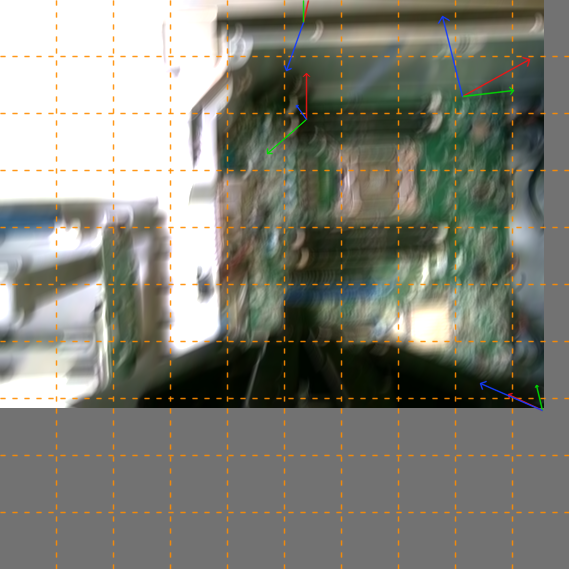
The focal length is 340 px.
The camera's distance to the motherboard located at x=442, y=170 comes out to 35.7 cm.
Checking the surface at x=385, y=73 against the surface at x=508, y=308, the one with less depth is the surface at x=385, y=73.
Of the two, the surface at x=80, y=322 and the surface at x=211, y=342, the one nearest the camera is the surface at x=211, y=342.
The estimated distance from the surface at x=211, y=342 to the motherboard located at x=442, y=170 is 33.1 cm.
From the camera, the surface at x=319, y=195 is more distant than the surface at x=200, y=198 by 14.3 cm.
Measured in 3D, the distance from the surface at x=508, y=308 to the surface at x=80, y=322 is 47.3 cm.
